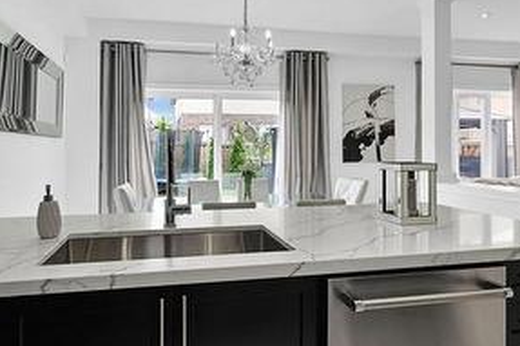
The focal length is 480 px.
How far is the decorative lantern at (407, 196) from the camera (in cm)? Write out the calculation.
Endpoints: (407, 160), (407, 223)
Physical size: about 24.8 cm
Apparent size = 223 - 160 = 63 px
Depth = focal length * physical size / apparent size = 480 * 24.8 / 63 = 189.0 cm
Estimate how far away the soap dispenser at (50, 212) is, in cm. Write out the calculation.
Endpoints: (49, 184), (49, 240)
Physical size: about 18.8 cm
Apparent size = 240 - 184 = 56 px
Depth = focal length * physical size / apparent size = 480 * 18.8 / 56 = 161.1 cm
